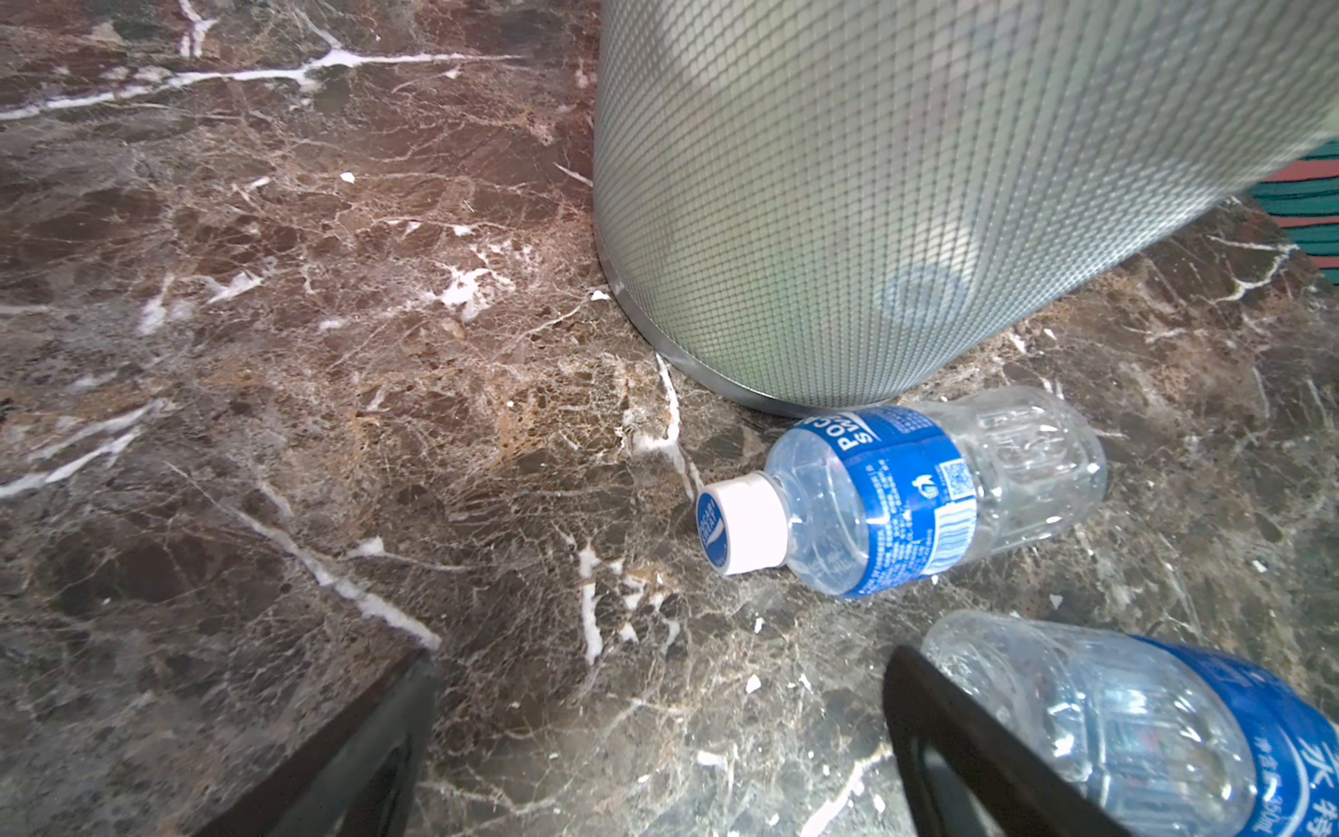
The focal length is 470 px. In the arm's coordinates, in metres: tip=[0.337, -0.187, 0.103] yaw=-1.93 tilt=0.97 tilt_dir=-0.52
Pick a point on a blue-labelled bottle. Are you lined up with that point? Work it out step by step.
Blue-labelled bottle: pixel (886, 495)
Spot straight below the gripper: (597, 672)
Offset right in the image ≈ 0.084 m
Offset up in the image ≈ 0.047 m
Image right, in the arm's axes = (cos(yaw), sin(yaw)) = (cos(-1.93), sin(-1.93)) = (-0.352, -0.936)
Image up, in the arm's axes = (-sin(yaw), cos(yaw)) = (0.936, -0.352)
Move = offset right · image right + offset up · image up = 0.084 · (-0.352, -0.936) + 0.047 · (0.936, -0.352) = (0.014, -0.095) m
Goal = tip + move = (0.337, -0.187) + (0.014, -0.095) = (0.351, -0.282) m
Distance to move = √(0.014² + (-0.095)²) = 0.096 m
Lined up (within 0.02 m)? 0.096 ≥ 0.02, so no
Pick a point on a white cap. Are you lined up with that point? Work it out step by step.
White cap: pixel (741, 513)
Spot straight below the gripper: (597, 672)
Offset right in the image ≈ 0.040 m
Offset up in the image ≈ 0.044 m
Image right, in the arm's axes = (cos(yaw), sin(yaw)) = (cos(-1.93), sin(-1.93)) = (-0.352, -0.936)
Image up, in the arm's axes = (-sin(yaw), cos(yaw)) = (0.936, -0.352)
Move = offset right · image right + offset up · image up = 0.040 · (-0.352, -0.936) + 0.044 · (0.936, -0.352) = (0.027, -0.053) m
Goal = tip + move = (0.337, -0.187) + (0.027, -0.053) = (0.364, -0.240) m
Distance to move = √(0.027² + (-0.053)²) = 0.059 m
Lined up (within 0.02 m)? 0.059 ≥ 0.02, so no
